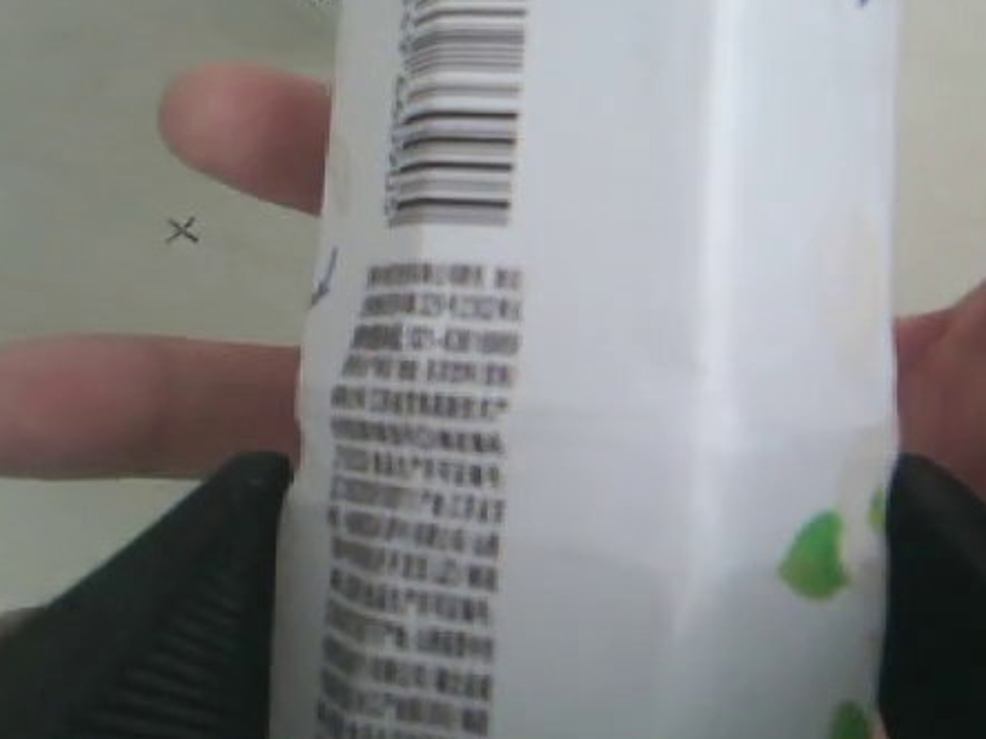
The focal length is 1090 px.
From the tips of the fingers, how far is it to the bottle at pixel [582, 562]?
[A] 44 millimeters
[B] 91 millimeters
[A] 44 millimeters

